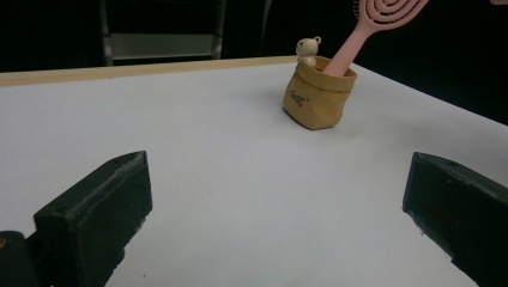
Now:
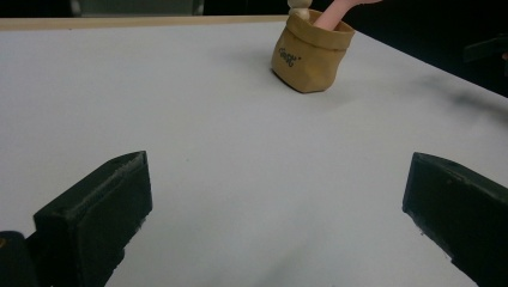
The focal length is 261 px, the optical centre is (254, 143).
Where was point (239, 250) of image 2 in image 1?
[252, 271]
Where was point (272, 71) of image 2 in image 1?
[284, 110]
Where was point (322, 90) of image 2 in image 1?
[330, 127]
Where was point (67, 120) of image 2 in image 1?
[109, 156]
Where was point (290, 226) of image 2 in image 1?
[298, 252]
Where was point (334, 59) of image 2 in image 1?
[340, 99]
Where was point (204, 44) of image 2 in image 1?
[223, 87]
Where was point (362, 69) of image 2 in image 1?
[369, 106]
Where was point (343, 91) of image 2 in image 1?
[350, 127]
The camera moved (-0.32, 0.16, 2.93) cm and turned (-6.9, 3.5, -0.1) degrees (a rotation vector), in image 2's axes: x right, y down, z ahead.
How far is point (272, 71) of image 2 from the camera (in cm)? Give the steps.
Match in image 1: (284, 110)
Lens distortion: small
With the camera's turn undone = (284, 110) rotated by (6.9, -3.5, 0.1) degrees = (269, 78)
Disparity in y = 78 - 71 = 7 px, too small to triangulate
Depth ≈ 34.4 cm
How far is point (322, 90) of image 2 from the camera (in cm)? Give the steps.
Match in image 1: (330, 127)
Lens distortion: small
With the camera's turn undone = (330, 127) rotated by (6.9, -3.5, 0.1) degrees = (314, 96)
Disparity in x = 314 - 322 = -8 px, too small to triangulate
Depth ≈ 33.1 cm
